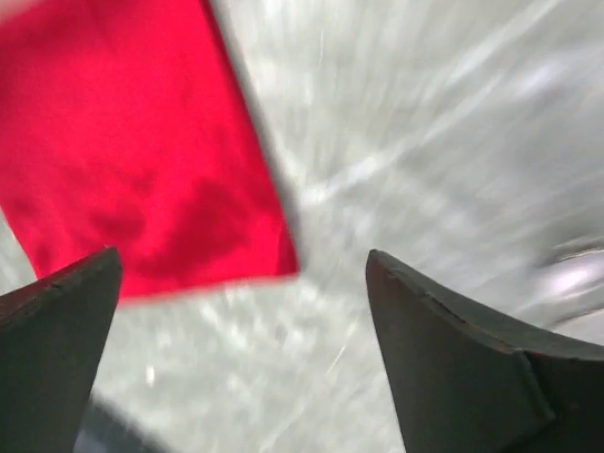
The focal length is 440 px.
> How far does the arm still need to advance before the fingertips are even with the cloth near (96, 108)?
16 cm from the fingertips.
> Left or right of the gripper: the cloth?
The answer is left.
